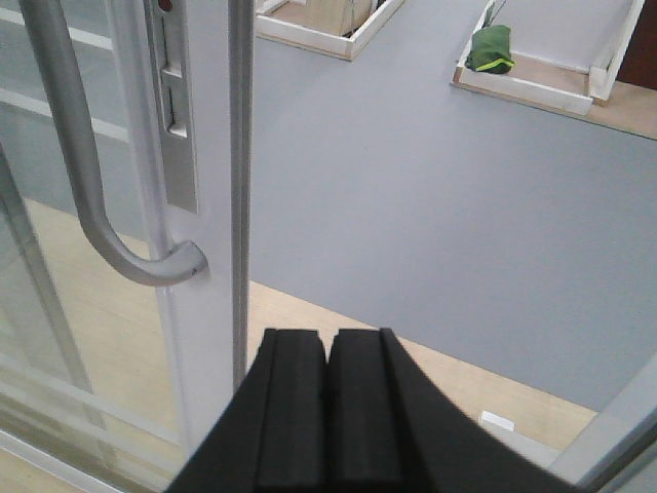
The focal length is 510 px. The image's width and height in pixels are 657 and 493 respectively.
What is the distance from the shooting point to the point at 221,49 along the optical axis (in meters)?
0.272

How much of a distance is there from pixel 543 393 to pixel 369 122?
1.277 metres

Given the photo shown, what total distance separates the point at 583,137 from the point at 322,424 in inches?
96.95

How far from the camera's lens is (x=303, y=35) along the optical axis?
102.44 inches

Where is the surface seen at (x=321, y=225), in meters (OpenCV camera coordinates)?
(-0.019, -0.009, 1.616)

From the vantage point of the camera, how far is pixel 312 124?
6.777 feet

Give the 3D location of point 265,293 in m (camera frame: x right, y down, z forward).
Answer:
(-0.166, 0.174, 1.362)

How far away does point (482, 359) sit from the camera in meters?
1.302

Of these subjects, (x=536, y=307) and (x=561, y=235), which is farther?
(x=561, y=235)

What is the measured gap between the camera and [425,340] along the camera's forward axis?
52.32 inches

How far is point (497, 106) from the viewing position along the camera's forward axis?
236.5 centimetres

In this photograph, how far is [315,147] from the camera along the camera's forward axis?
6.387 feet

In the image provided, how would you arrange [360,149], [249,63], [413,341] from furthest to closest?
[360,149] → [413,341] → [249,63]

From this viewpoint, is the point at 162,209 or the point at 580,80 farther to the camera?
the point at 580,80

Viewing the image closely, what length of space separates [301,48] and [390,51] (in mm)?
473

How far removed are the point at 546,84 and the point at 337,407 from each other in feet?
9.288

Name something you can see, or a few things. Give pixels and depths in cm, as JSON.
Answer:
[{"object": "grey lock plate", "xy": [175, 113], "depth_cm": 31.1}]

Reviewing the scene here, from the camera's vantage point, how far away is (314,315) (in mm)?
1313
